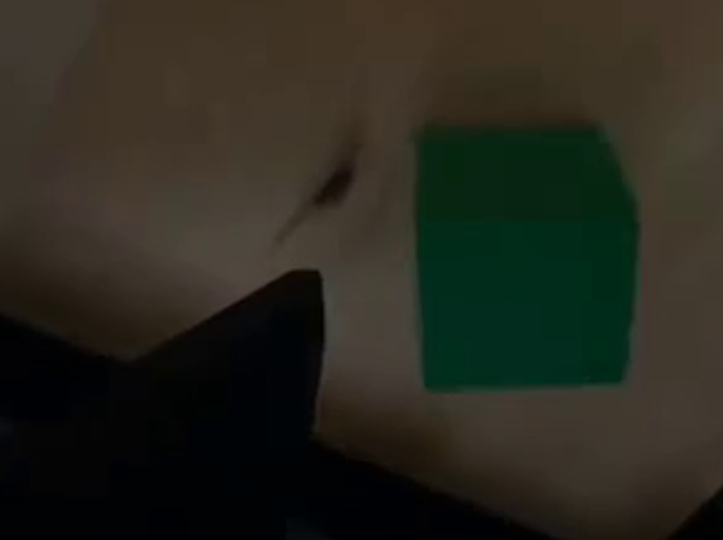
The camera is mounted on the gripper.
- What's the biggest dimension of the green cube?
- Measured along its longest side, the green cube is about 4.2 cm.
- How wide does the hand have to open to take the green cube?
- The green cube has a width of 2.9 cm.
